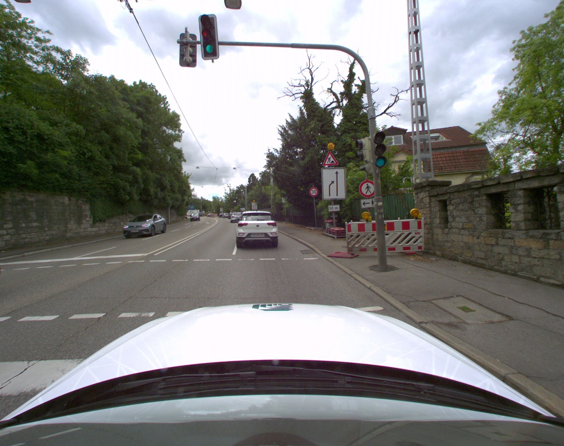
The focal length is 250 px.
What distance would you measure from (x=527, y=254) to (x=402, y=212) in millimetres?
4003

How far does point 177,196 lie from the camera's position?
119 feet

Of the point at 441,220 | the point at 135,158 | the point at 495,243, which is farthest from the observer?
the point at 135,158

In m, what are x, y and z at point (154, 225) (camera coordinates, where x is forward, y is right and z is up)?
(17.75, -9.46, -0.15)

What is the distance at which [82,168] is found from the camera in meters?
14.9

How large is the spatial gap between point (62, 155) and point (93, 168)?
163 inches

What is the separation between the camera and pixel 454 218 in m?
6.25

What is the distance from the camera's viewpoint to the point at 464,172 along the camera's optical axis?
21.3 meters

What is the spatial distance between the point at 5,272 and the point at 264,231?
693 centimetres

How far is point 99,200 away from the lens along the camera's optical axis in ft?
57.8

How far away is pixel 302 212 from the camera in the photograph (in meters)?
22.5

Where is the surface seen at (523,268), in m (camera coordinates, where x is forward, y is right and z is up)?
(4.75, 4.33, -0.80)

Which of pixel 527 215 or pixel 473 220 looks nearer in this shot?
pixel 527 215

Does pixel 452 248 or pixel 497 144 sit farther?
pixel 497 144

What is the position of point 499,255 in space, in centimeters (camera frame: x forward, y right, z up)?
(515, 427, -62)

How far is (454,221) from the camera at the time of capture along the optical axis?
6.26 metres

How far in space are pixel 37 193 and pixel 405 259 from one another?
17.8 meters

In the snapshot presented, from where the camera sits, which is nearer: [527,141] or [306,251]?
[306,251]

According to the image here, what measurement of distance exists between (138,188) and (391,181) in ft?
73.0

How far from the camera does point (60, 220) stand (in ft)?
46.2

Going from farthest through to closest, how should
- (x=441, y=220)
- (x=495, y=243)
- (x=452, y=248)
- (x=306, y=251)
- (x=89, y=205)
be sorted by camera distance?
(x=89, y=205), (x=306, y=251), (x=441, y=220), (x=452, y=248), (x=495, y=243)

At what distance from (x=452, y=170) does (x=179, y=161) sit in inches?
1422

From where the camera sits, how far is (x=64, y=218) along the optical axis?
47.2 feet
